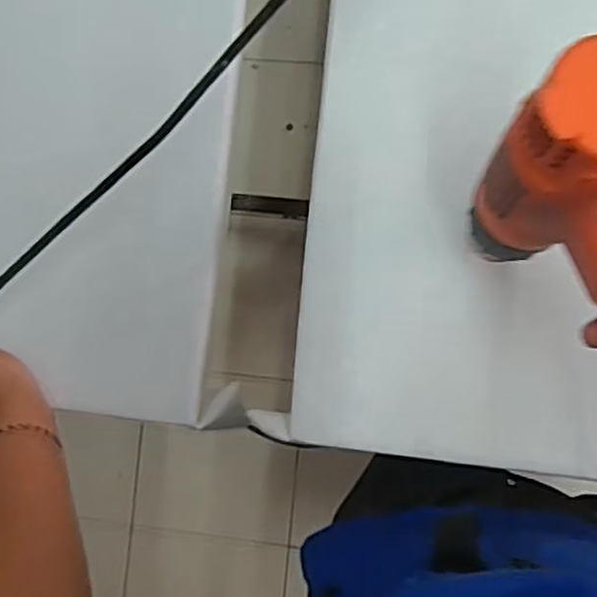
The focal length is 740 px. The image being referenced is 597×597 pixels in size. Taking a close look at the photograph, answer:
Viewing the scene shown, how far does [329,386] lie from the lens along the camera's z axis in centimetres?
55.8

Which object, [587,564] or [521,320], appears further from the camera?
[521,320]

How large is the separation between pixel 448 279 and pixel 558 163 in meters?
0.230

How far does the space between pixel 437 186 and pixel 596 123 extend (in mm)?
252

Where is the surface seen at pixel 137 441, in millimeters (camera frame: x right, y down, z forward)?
(-324, 289, 1531)

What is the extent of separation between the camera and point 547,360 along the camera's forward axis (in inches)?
20.91

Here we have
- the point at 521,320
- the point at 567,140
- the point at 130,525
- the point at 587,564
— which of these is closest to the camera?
the point at 567,140

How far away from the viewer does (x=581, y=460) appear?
20.25 inches

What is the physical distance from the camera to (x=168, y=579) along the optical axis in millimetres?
1508

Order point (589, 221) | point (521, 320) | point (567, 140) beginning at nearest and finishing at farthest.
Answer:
1. point (567, 140)
2. point (589, 221)
3. point (521, 320)

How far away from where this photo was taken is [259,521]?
147.2cm

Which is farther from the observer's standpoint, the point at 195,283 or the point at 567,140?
the point at 195,283

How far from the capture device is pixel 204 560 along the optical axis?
1.494 metres

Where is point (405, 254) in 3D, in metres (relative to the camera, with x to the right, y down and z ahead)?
(0.082, -0.033, 0.557)

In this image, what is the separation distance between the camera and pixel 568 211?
1.150ft

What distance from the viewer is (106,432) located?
1.488 meters

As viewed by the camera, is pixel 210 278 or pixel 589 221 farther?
pixel 210 278

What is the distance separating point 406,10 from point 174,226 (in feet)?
0.776

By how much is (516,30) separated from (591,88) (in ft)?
0.865

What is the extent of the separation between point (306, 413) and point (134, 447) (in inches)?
41.51

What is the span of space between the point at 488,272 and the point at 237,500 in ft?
3.494

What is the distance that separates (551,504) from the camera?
56.1cm

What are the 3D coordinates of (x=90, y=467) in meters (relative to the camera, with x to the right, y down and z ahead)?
(-0.402, 0.327, 1.465)
